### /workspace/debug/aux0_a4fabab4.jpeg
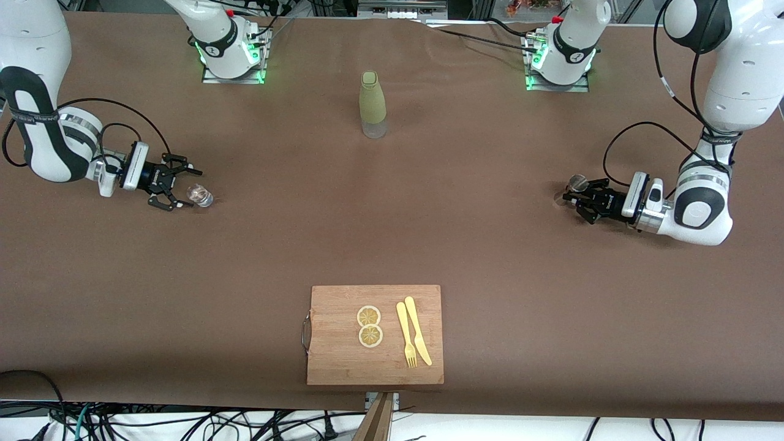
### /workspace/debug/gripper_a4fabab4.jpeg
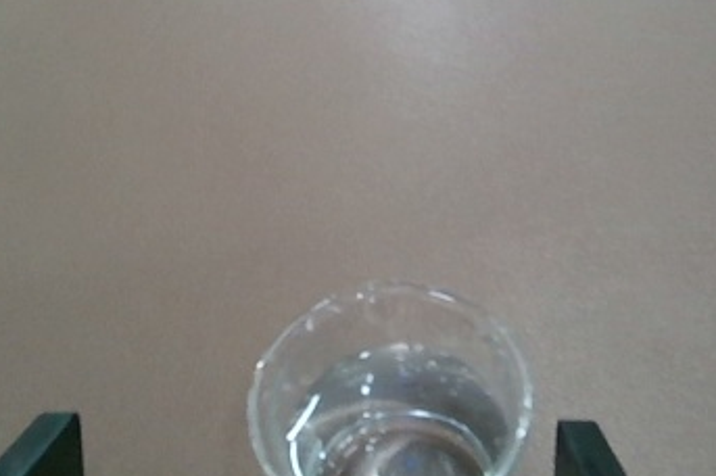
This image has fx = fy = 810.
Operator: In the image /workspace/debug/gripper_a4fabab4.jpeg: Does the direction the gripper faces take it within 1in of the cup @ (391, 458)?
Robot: yes
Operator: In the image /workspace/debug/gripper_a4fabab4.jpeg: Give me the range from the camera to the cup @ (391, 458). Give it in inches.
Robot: 6.5
